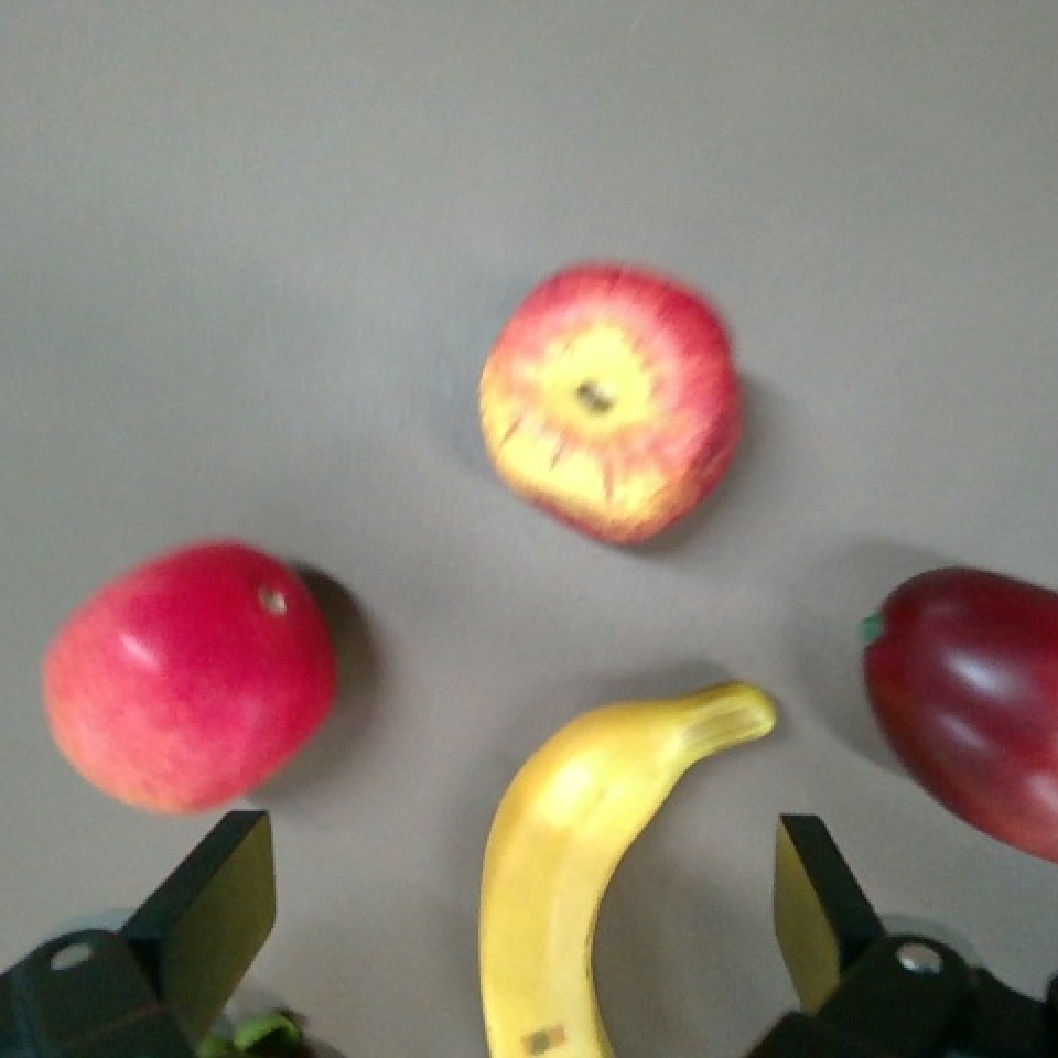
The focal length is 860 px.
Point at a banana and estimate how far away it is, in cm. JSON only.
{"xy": [594, 787], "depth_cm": 23.3}
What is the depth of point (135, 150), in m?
0.309
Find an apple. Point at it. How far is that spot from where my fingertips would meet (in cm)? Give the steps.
Where the fingertips would meet: pixel (524, 861), depth: about 16.4 cm
Apple: pixel (607, 391), depth: about 20.9 cm
Forward = object depth - fingertip depth = 20.9 - 16.4 = 4.5 cm
Right of the fingertips: about 1.7 cm
Down from the fingertips: about -9.8 cm
Distance = sqrt(forward^2 + right^2 + down^2) = sqrt(4.5^2 + 1.7^2 + (-9.8)^2) = 10.9 cm
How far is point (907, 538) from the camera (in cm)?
25.4
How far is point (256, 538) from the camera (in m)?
0.294
